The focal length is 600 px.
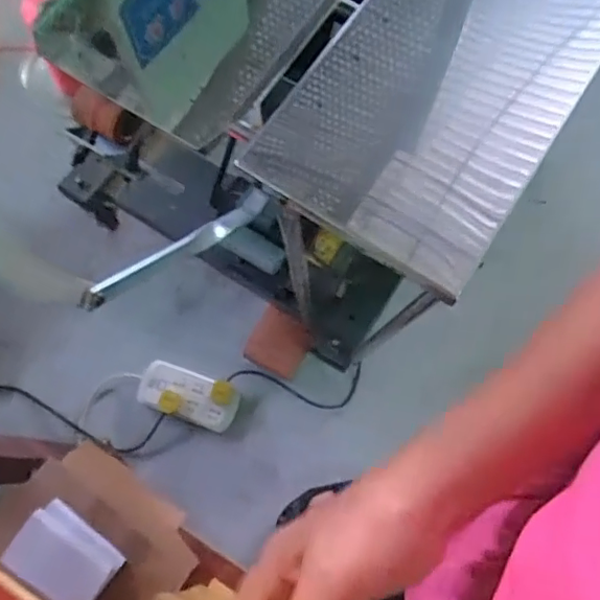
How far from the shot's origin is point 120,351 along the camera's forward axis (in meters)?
1.376

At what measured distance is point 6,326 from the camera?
4.250 feet

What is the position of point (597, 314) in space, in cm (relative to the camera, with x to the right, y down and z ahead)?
(17.3, 0.8, 35.1)

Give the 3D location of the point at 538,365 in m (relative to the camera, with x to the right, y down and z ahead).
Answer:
(0.138, 0.038, 0.350)

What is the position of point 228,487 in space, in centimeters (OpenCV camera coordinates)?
(-14.4, 37.7, 121.6)

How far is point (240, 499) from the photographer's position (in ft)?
3.969

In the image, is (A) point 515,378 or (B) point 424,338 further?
(B) point 424,338

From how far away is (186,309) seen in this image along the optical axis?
1371mm

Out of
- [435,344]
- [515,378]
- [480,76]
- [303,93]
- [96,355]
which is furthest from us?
[96,355]

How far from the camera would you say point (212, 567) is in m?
0.852

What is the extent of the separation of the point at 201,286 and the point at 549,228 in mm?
728

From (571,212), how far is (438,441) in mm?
803

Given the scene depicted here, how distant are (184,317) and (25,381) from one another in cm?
37.4

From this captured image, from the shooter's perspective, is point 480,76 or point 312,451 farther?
point 312,451

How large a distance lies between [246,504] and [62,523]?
56.9cm

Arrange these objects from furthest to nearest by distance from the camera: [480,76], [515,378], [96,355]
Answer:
[96,355]
[480,76]
[515,378]

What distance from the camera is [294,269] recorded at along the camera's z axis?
0.826 meters

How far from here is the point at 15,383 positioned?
52.47 inches

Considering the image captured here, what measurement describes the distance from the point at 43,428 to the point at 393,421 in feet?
2.410

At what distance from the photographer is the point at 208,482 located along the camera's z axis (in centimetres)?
121.9

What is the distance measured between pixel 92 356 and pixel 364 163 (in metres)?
0.737

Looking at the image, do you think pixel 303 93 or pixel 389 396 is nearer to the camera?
pixel 303 93

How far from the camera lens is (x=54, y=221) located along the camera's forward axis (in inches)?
52.35
